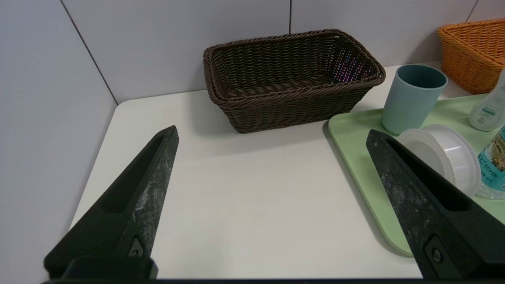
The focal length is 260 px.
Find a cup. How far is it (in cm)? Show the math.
Position in the image: (411, 91)
Endpoints: (391, 86), (430, 110)
Size in the image = sqrt((430 - 391)**2 + (110 - 86)**2) = 46 px
Real size ~ 7.0 cm
Distance = focal length * real size / size in the image = 260 * 7.0 / 46 = 39.6 cm
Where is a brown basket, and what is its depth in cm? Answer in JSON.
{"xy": [286, 80], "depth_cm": 57.3}
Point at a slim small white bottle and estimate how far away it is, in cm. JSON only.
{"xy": [486, 117], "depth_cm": 42.4}
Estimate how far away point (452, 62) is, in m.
0.537
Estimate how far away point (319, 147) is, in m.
0.442
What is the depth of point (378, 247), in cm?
31.6
